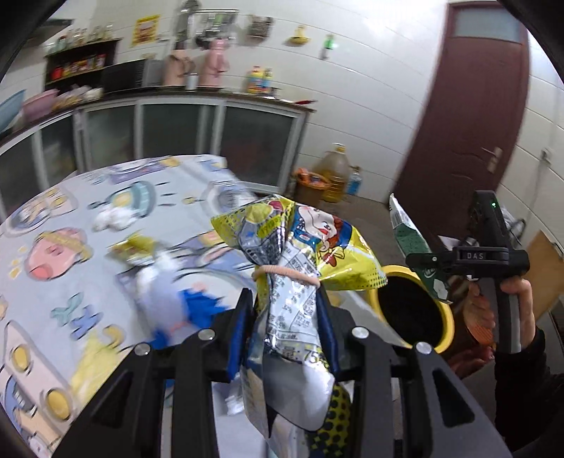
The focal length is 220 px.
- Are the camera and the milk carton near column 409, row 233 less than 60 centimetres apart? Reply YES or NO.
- YES.
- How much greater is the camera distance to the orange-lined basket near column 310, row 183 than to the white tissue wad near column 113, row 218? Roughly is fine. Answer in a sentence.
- The difference in camera distance, the orange-lined basket near column 310, row 183 minus the white tissue wad near column 113, row 218, is 111 centimetres.
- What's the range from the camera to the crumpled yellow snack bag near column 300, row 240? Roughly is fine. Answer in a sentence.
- Judging by eye, the crumpled yellow snack bag near column 300, row 240 is 13 centimetres from the camera.
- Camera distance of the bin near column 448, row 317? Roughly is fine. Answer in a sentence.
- The distance from the camera to the bin near column 448, row 317 is 42 centimetres.
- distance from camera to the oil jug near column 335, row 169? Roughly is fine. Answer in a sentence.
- The oil jug near column 335, row 169 lies at roughly 172 centimetres from the camera.
